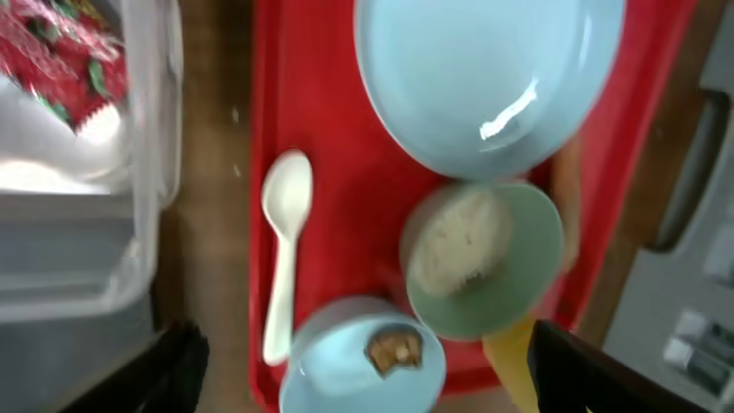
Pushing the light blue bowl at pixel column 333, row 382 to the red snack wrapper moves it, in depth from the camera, closer
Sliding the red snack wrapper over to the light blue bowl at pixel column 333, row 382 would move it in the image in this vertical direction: down.
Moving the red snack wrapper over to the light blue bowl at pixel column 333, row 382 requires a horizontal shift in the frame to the right.
